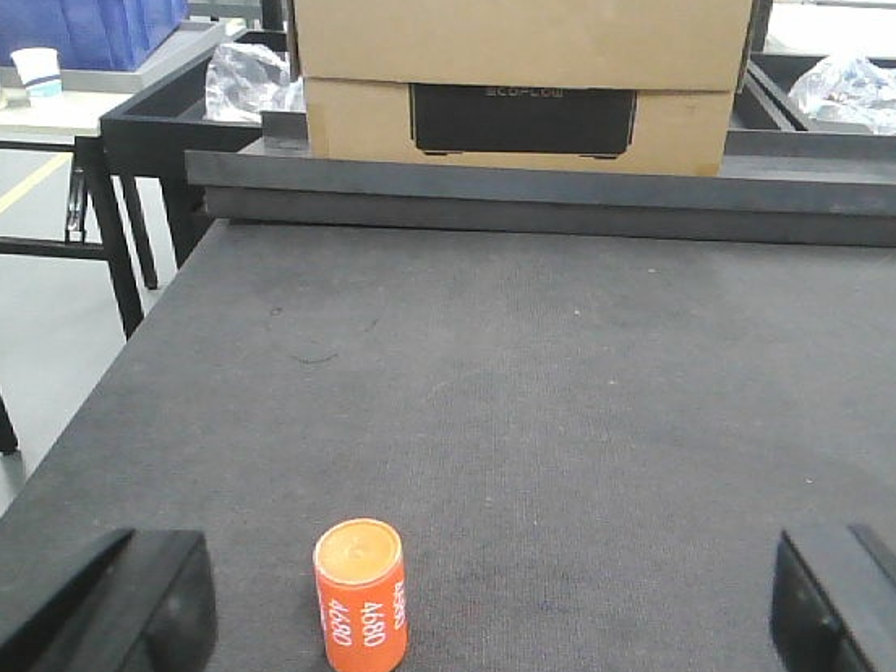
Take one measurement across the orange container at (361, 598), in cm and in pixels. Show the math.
Physical size: about 4.3 cm
Edge pixels: (319, 603), (403, 595)
Size in pixels = sqrt((403 - 319)^2 + (603 - 595)^2) = 84 px
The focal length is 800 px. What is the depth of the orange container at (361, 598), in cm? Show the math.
Depth = focal length * physical size / size in pixels = 800 * 4.3 / 84 = 41.0 cm
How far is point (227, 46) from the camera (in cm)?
135.4
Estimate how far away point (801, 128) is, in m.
1.325
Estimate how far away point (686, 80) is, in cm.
84.8
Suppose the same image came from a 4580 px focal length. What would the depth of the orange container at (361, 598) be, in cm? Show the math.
Depth = focal length * physical size / size in pixels = 4580 * 4.3 / 84 = 234.5 cm
